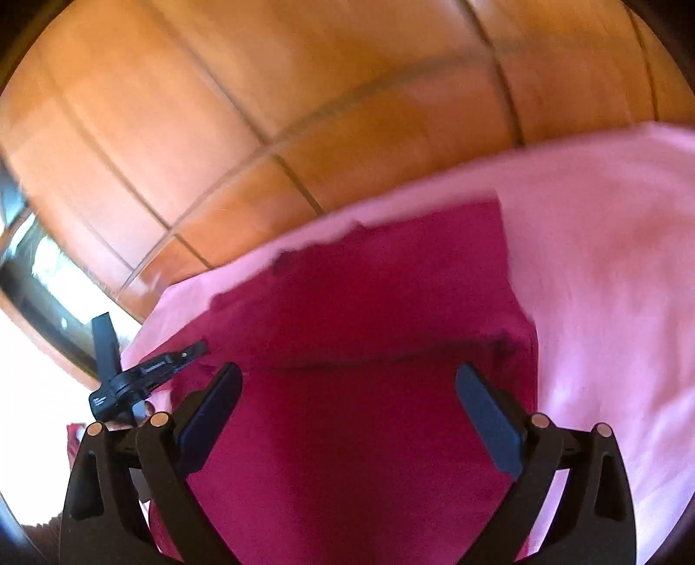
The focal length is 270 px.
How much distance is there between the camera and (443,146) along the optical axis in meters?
0.37

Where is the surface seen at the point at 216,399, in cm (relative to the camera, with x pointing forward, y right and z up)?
(8.7, -4.8, -4.1)

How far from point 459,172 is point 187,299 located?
71.6 cm

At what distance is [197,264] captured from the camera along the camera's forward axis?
27.26 inches

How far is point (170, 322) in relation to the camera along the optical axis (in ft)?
2.10

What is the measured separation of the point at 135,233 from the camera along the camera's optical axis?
620mm

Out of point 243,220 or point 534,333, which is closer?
point 534,333

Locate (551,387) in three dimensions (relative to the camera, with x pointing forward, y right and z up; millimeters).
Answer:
(124, 130, -61)

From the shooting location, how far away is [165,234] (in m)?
0.61

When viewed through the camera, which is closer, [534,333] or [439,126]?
[534,333]

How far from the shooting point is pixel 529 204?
233mm

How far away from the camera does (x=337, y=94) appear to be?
332 millimetres

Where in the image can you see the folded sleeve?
(391, 283)

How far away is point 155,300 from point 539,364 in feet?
3.95

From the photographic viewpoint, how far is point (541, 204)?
0.22m

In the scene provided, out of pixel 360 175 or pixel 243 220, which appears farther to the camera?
pixel 243 220

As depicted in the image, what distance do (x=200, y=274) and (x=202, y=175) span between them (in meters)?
0.35

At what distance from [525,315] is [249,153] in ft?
1.59

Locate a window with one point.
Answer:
(39, 270)
